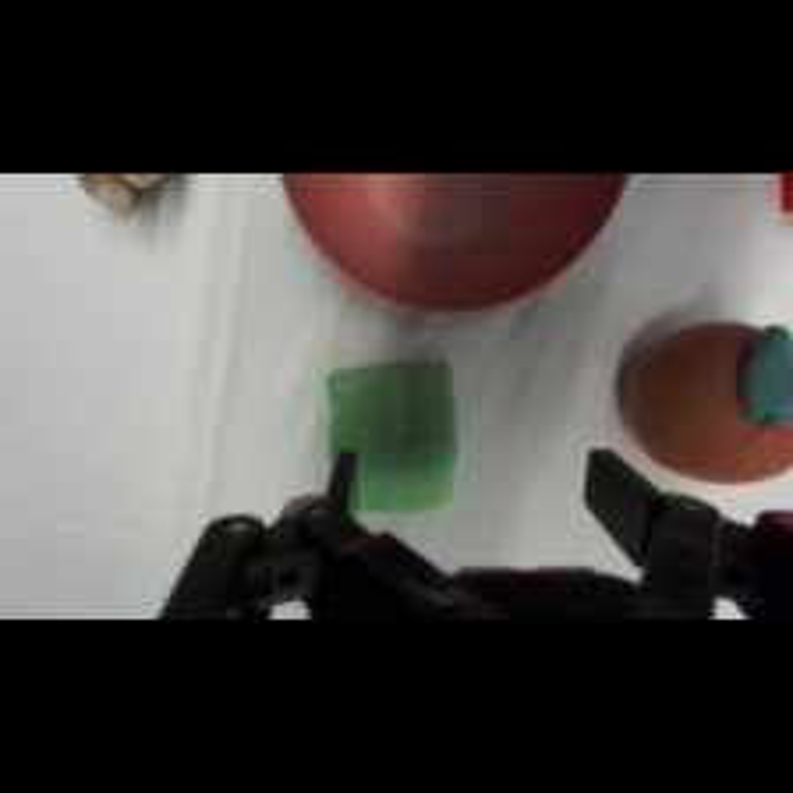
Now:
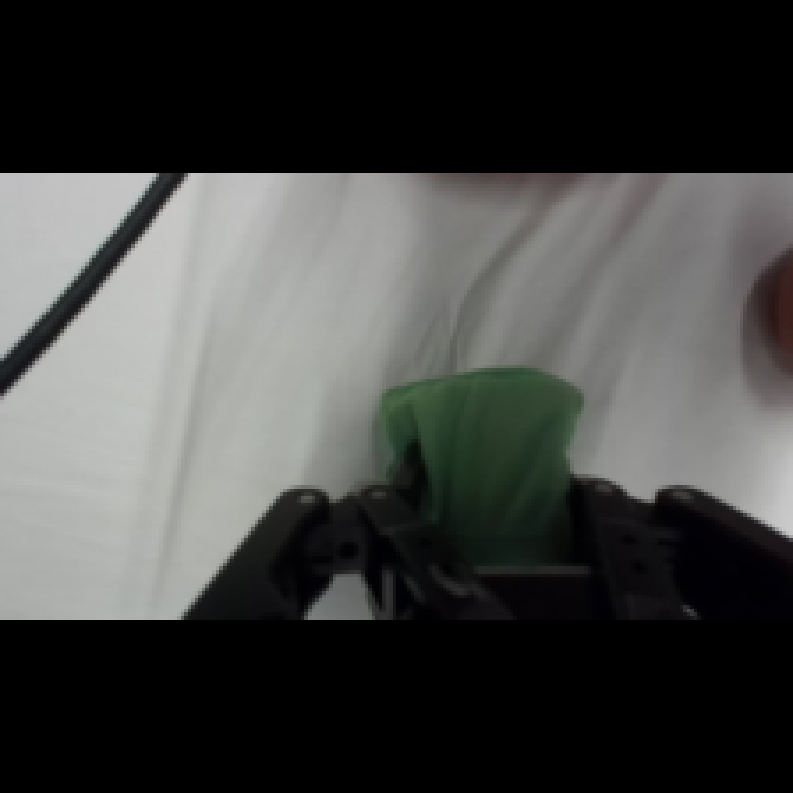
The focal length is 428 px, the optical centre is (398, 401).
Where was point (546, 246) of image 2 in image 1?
[456, 351]
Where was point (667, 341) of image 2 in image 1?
[549, 418]
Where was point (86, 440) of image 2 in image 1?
[125, 498]
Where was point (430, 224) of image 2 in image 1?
[367, 338]
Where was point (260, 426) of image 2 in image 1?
[250, 485]
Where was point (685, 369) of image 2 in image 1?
[563, 438]
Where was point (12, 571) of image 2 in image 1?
[80, 588]
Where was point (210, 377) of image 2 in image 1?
[211, 451]
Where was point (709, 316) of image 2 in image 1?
[581, 399]
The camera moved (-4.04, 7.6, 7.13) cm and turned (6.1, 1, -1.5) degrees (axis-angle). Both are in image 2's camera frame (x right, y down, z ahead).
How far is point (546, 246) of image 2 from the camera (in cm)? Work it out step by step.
Match in image 1: (456, 351)
Lens distortion: small
Without the rotation = (456, 351) rotated by (-6.1, -1, 1.5) degrees = (449, 398)
Parallax in y = 398 - 246 = 152 px
Pixels from centre = 398 - 401 = -3 px
Depth = (focal length · move down - pixels from centre · move ahead) / parallax = (428 · 7.6 - (-3) · 7.13) / 152 = (3252.8 - (-21.39)) / 152 = 3274.19 / 152 = 21.5 cm
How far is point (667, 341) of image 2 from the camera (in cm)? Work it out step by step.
Match in image 1: (549, 418)
Lens distortion: small
Without the rotation = (549, 418) rotated by (-6.1, -1, 1.5) degrees = (541, 468)
Parallax in y = 468 - 341 = 127 px
Pixels from centre = 468 - 401 = 67 px
Depth = (focal length · move down - pixels from centre · move ahead) / parallax = (428 · 7.6 - 67 · 7.13) / 127 = (3252.8 - 477.71) / 127 = 2775.09 / 127 = 21.9 cm
